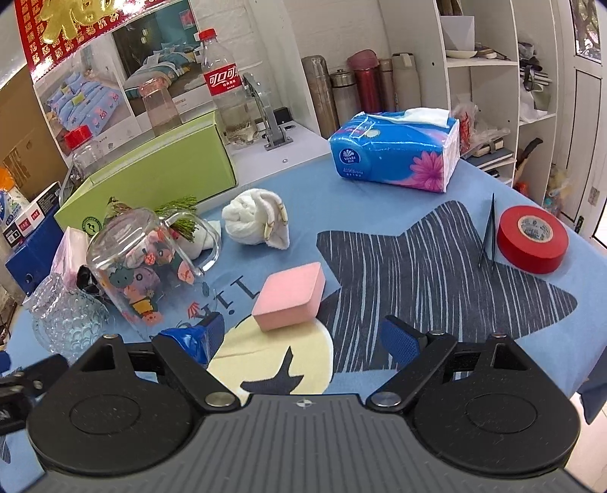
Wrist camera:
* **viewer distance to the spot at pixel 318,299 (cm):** 20
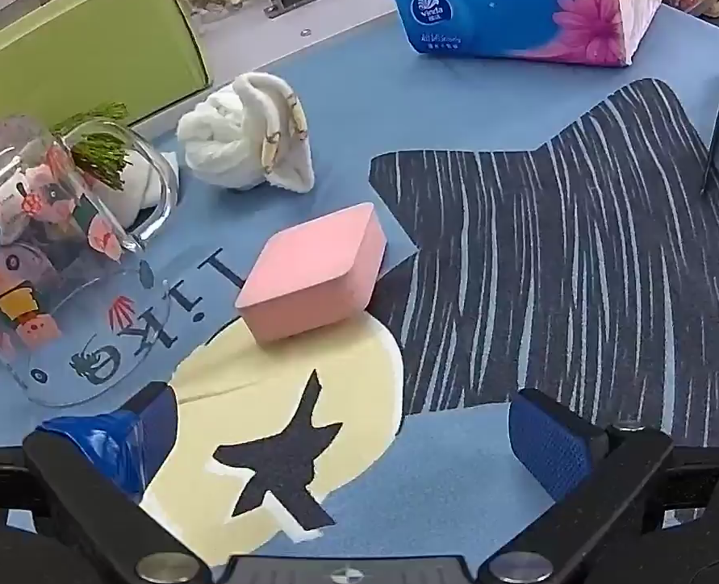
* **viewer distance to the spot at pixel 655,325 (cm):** 17
